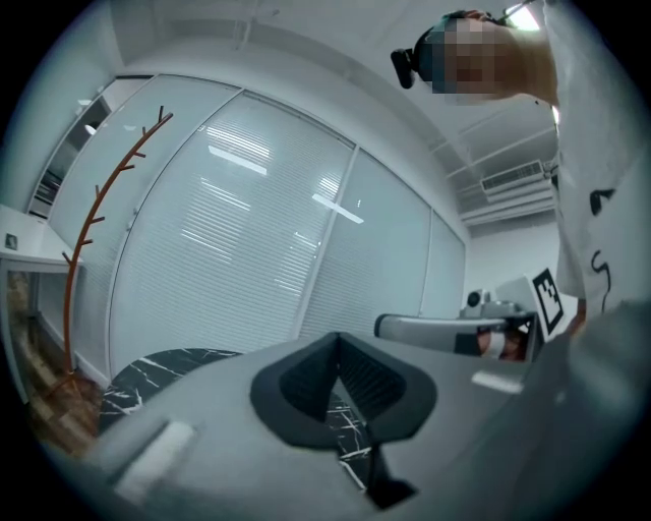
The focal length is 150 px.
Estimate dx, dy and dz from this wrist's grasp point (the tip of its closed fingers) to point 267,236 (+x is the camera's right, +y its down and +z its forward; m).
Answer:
(-0.353, -0.182, 0.713)

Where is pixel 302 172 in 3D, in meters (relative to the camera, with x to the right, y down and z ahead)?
(-0.174, -0.587, 0.947)

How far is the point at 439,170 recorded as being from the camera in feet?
6.02

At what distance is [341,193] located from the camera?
105.6 cm

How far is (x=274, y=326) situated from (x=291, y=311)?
12.7 cm

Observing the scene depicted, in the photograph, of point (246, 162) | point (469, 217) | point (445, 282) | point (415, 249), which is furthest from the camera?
point (469, 217)

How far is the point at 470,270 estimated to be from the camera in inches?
79.32

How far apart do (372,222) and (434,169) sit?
1659mm

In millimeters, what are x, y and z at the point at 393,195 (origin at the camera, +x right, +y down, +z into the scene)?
(597, -588, 1299)

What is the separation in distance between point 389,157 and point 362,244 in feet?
3.39

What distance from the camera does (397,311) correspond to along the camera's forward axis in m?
1.20

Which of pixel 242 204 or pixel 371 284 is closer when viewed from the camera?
pixel 242 204

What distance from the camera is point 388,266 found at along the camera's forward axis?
1187mm

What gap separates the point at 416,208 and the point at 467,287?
66.39 inches

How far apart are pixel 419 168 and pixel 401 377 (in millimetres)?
2209

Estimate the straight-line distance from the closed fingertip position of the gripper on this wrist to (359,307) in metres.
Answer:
1.00

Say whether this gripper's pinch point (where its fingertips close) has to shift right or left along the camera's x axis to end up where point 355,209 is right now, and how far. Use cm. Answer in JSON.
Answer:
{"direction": "right", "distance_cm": 19.3}

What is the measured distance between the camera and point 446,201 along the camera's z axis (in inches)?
70.53

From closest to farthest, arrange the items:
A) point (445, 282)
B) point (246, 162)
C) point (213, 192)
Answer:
point (213, 192) < point (246, 162) < point (445, 282)

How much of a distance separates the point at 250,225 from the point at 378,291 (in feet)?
3.23

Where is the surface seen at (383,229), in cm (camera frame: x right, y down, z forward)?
(45.4, -24.5, 120.2)

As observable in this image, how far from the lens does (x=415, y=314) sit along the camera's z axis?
1.30 meters

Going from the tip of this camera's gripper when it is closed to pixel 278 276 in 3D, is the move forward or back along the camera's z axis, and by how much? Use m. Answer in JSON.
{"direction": "forward", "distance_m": 0.724}

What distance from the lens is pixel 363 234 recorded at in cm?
111.0

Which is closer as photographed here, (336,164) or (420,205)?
(336,164)

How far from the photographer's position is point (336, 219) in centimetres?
102.3

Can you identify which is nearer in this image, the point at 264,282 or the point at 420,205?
the point at 264,282
